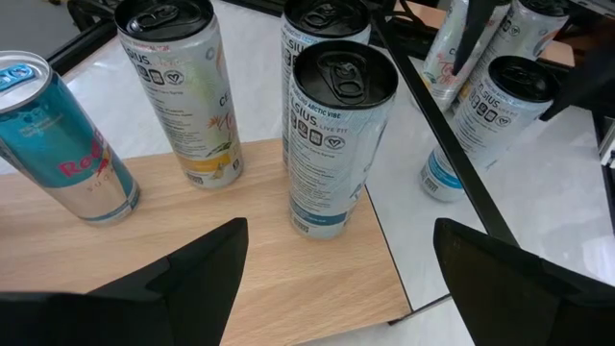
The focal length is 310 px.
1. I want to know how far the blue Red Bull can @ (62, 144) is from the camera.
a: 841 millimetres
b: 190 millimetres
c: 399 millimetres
b
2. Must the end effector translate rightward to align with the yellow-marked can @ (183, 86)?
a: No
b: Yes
a
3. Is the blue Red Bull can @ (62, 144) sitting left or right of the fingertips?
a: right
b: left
b
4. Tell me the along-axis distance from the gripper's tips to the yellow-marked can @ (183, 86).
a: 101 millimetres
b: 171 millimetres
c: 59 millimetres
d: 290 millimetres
a
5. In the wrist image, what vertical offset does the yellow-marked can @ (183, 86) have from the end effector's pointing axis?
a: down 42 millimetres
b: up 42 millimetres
b
